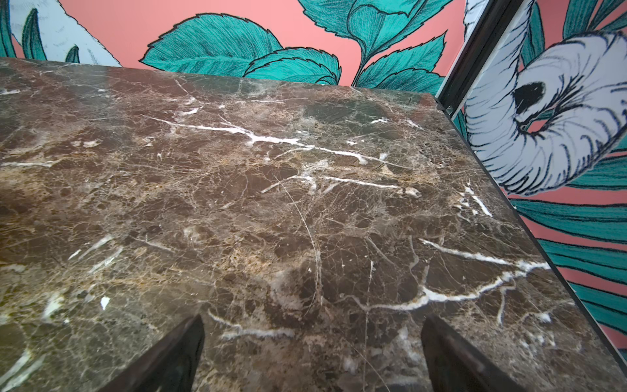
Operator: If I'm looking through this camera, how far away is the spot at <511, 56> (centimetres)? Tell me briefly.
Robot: 32.4 centimetres.
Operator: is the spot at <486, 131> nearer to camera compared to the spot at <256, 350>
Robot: no
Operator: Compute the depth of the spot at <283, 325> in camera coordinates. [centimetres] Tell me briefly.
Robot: Approximately 15.0 centimetres.
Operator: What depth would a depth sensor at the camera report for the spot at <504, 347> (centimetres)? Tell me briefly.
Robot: Approximately 15.5 centimetres.
